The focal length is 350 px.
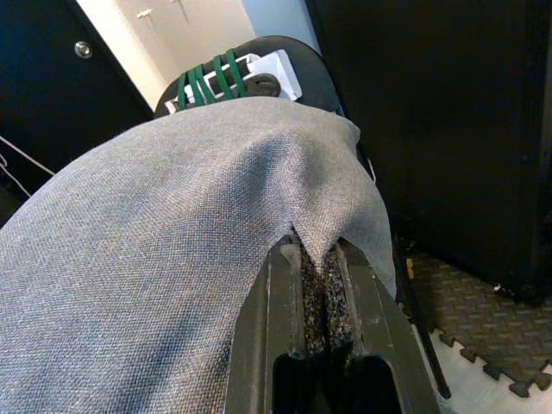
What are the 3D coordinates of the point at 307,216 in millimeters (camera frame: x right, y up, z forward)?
(9, -4, 101)

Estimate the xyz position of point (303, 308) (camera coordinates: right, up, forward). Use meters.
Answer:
(0.006, -0.022, 0.073)

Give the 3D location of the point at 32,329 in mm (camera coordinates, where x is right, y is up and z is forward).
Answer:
(-66, -34, 93)

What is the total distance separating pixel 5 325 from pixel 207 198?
0.216 ft

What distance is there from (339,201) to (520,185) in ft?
2.124

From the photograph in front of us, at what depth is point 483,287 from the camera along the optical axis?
0.866 metres

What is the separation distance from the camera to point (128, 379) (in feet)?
0.268

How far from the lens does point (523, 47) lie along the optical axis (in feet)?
1.513

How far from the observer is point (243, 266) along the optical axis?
0.337ft

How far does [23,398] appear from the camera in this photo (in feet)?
0.272

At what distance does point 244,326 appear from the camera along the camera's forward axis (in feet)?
0.234

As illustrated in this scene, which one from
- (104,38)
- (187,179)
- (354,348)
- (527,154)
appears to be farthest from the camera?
(104,38)

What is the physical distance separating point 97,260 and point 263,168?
0.060m

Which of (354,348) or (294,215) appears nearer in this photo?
(354,348)

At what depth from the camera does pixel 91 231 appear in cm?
11.3

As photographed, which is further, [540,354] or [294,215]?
[540,354]

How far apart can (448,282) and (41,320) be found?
0.996m

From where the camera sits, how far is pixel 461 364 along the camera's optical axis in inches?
30.04

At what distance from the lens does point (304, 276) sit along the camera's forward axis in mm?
85

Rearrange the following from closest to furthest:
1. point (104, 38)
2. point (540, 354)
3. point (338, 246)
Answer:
point (338, 246), point (540, 354), point (104, 38)

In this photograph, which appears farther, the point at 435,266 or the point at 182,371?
the point at 435,266

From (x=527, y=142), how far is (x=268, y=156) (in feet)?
1.925

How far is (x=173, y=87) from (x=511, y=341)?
0.906 m
